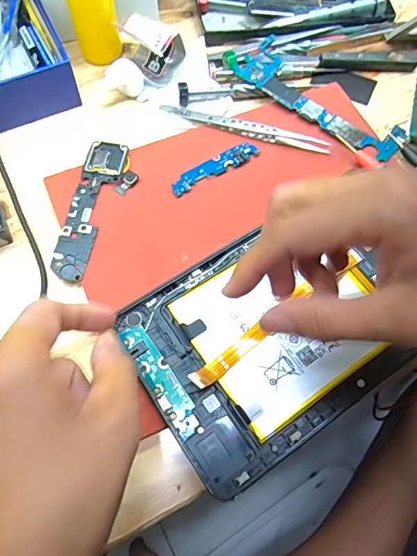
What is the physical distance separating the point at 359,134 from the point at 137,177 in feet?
0.566

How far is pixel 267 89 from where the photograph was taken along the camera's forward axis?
1.139ft

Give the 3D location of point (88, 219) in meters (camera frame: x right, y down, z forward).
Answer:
(-0.083, -0.040, 0.299)

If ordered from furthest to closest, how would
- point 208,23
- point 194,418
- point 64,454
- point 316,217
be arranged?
point 208,23
point 194,418
point 316,217
point 64,454

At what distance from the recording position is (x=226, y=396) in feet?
0.830

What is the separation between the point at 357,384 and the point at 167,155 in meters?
0.205

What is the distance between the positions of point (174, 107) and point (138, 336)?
0.188 metres

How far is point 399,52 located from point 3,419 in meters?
0.416

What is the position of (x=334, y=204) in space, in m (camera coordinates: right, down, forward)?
(0.051, -0.029, 0.174)

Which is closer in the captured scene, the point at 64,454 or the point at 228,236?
the point at 64,454

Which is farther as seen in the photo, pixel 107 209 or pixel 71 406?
pixel 107 209

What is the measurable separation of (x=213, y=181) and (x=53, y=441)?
21.4 cm

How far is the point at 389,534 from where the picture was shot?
1.403 ft

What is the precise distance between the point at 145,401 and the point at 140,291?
70 mm

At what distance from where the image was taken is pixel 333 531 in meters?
0.452

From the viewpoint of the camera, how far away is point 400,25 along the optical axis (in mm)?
378

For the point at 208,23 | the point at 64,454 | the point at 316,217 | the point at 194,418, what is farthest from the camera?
the point at 208,23

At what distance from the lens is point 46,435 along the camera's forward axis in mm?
156

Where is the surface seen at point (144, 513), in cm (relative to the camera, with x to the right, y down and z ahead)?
(-3.5, 12.7, 23.5)

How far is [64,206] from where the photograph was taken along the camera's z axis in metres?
0.305

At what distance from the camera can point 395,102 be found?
365mm

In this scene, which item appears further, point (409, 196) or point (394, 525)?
point (394, 525)

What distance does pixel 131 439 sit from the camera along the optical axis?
0.174 meters
